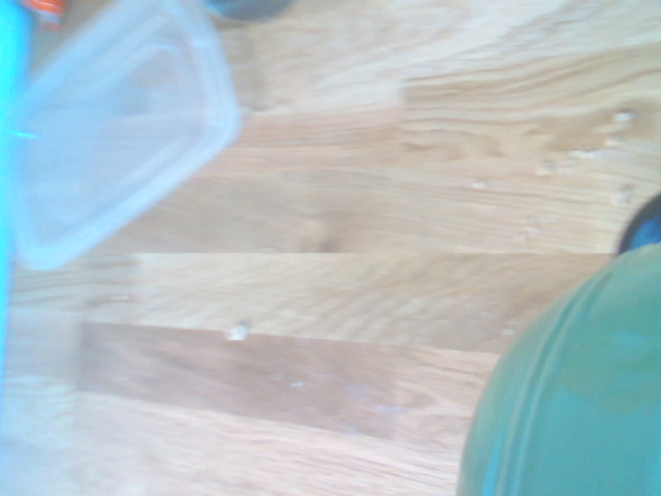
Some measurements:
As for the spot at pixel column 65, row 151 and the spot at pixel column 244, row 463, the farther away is the spot at pixel column 65, row 151.
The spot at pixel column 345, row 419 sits thirteen inches from the camera.
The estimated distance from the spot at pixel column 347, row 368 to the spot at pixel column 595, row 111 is seven inches.
